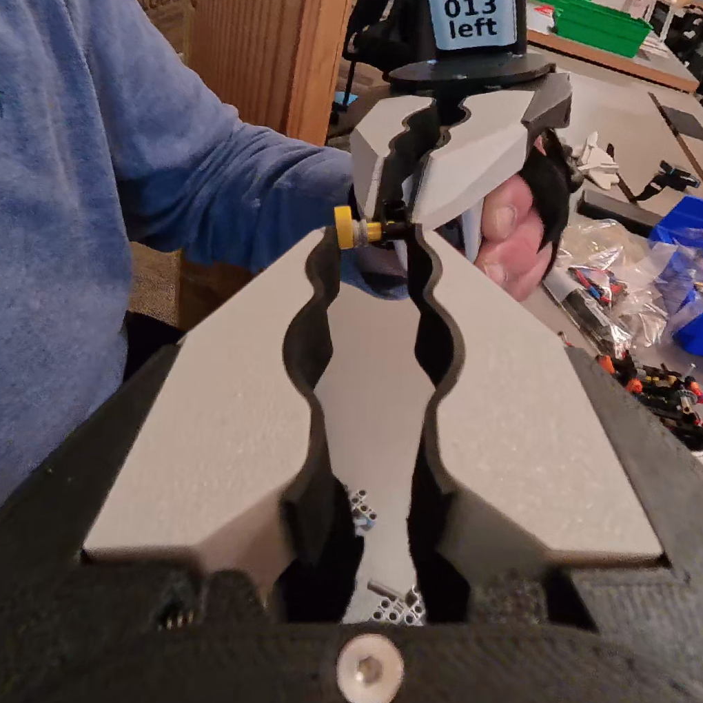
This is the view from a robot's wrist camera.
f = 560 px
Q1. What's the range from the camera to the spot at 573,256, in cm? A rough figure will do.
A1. 66 centimeters

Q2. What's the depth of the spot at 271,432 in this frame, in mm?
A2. 80 millimeters

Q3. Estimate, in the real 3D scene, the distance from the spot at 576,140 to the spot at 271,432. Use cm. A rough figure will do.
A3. 119 centimeters

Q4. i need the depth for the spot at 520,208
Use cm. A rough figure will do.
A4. 21 centimeters

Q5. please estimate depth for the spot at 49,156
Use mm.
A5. 312 millimeters

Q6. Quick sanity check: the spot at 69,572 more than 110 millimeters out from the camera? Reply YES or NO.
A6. NO

